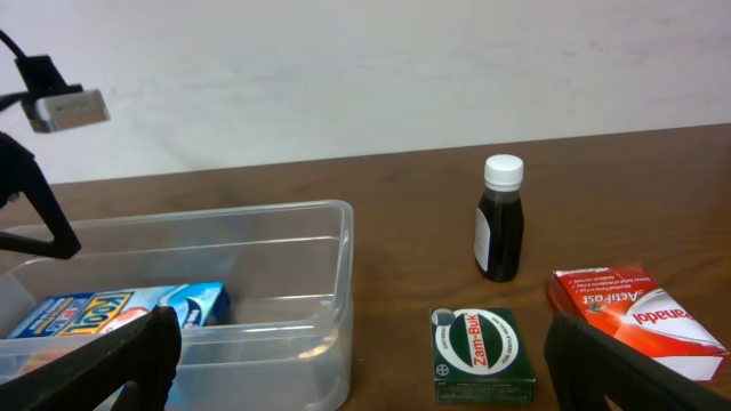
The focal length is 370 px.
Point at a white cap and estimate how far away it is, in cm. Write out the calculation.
Position in the image: (504, 174)
Edge pixels: (484, 172), (522, 172)
Size in the image = 522 − 484 = 38 px
Actual size ≈ 2.8 cm
Distance = focal length × actual size ÷ size in the image = 370 × 2.8 ÷ 38 = 27.3 cm
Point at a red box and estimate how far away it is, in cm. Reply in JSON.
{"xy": [623, 314], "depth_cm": 25.3}
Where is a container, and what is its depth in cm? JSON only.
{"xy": [286, 228], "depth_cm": 30.8}
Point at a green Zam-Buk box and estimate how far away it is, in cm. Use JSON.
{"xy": [482, 354], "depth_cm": 24.8}
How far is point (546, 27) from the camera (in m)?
0.506
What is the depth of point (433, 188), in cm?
50.0
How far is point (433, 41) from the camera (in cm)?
51.7
